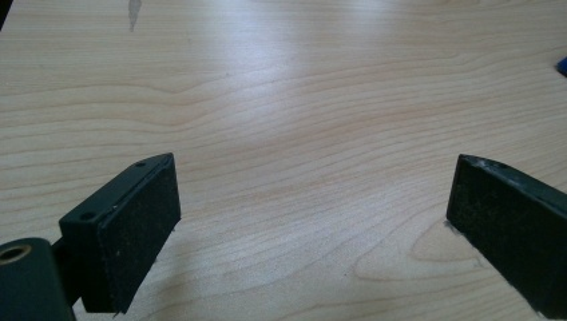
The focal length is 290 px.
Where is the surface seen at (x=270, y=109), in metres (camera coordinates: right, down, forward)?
(-0.007, -0.029, 0.162)

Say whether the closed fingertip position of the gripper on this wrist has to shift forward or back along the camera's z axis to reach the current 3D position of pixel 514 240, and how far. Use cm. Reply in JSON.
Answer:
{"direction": "back", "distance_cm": 4.2}

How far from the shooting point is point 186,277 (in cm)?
10.3

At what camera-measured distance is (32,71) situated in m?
0.154

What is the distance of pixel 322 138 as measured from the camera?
154mm

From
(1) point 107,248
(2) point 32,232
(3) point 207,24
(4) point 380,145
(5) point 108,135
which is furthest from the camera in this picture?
(3) point 207,24

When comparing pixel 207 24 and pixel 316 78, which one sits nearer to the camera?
pixel 316 78

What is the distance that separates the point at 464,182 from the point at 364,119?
88 mm

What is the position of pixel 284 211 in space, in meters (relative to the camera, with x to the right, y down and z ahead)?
(0.000, 0.022, 0.125)

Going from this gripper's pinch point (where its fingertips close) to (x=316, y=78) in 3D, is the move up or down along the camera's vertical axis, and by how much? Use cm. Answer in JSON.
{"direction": "up", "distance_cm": 6.0}

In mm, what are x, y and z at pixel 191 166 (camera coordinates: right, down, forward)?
(-42, 3, 132)

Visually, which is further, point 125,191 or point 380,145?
point 380,145

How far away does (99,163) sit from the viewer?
126 mm

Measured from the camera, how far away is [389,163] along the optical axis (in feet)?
0.493

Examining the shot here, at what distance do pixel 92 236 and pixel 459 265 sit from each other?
132 millimetres

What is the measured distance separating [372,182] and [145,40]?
0.164m

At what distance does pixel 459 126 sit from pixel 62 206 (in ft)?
0.686

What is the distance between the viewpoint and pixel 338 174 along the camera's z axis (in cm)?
14.1

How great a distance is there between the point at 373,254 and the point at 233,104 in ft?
0.339

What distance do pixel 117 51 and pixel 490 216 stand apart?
201mm

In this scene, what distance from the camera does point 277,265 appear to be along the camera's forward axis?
111 mm

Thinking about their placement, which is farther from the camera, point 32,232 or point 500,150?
point 500,150

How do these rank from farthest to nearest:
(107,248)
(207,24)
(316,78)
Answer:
(207,24) → (316,78) → (107,248)

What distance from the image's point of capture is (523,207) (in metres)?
0.068

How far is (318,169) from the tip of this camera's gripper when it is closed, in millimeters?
29

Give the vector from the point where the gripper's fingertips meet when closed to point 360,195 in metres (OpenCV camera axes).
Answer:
(0.026, 0.009, 0.022)

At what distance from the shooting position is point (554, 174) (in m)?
0.164
